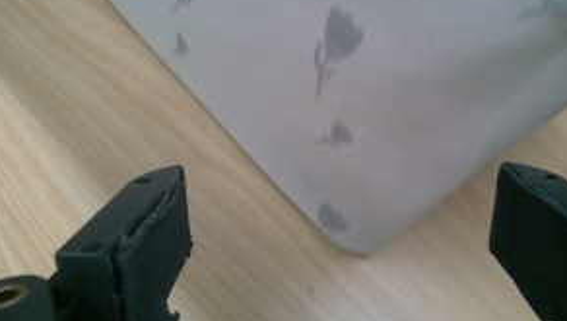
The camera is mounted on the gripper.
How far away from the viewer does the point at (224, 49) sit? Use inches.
About 8.5 in from the camera.
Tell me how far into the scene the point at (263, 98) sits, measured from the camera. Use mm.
I'd estimate 212 mm.
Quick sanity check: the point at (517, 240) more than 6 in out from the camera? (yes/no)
No
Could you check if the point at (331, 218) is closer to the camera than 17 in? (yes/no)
Yes
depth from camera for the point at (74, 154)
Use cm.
23.2 cm.
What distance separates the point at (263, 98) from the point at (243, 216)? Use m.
Best guess: 0.068 m.
